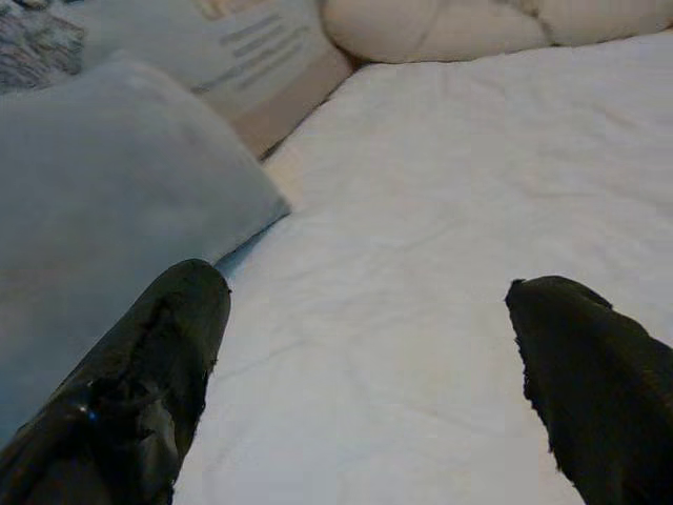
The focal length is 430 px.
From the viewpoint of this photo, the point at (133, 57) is 19.4 in away.
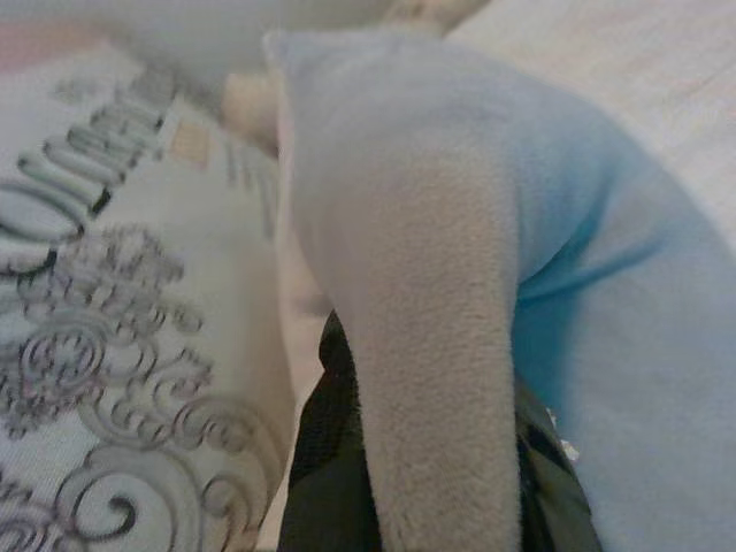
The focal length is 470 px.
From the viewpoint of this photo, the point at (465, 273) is 2.4 in away.
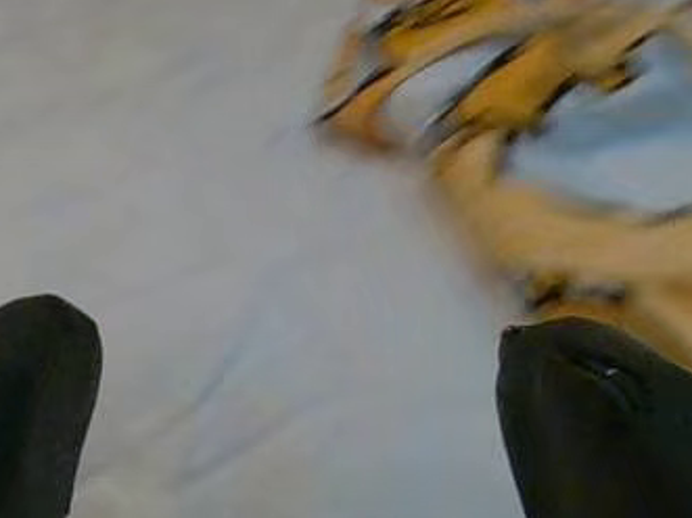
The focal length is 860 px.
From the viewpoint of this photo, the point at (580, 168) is 16.3 in away.
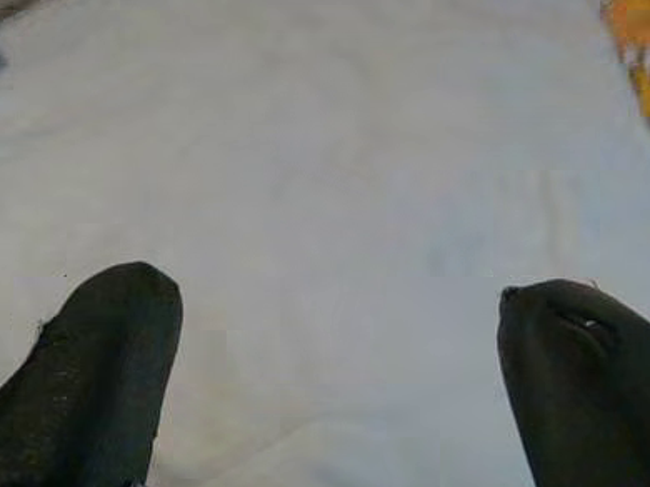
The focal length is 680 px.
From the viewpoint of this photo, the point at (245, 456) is 12.6 in away.
